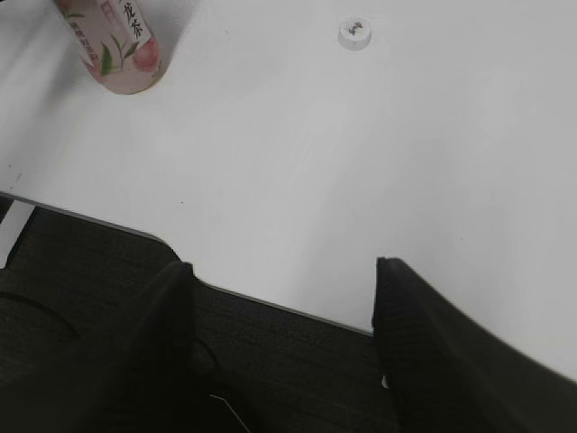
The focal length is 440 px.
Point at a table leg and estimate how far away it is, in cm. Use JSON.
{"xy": [14, 220], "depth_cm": 122.1}
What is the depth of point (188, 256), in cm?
34.0
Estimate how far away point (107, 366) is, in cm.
7.2
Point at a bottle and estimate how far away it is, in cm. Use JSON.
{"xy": [117, 42], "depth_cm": 34.0}
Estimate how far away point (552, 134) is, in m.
0.36
